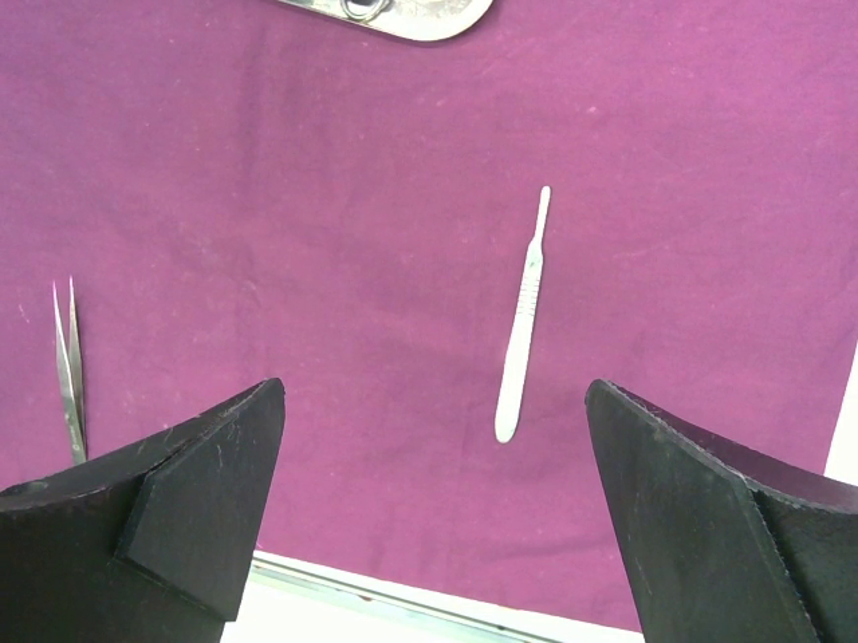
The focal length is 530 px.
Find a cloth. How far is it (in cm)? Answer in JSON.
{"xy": [278, 190], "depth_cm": 28.8}
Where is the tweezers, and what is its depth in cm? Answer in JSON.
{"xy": [70, 369], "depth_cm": 33.7}
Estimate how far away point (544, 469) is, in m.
0.289
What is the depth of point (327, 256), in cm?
29.0
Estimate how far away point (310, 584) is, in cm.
33.5
